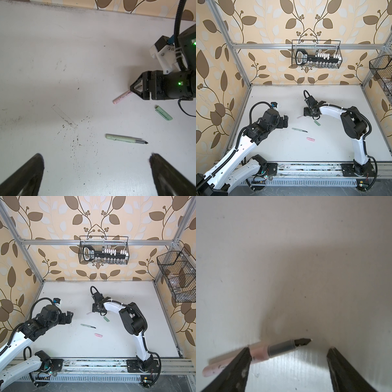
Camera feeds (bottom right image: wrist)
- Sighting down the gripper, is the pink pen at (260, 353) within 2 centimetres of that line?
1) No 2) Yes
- 1
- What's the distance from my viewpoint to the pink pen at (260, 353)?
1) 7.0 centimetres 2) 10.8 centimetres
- 2
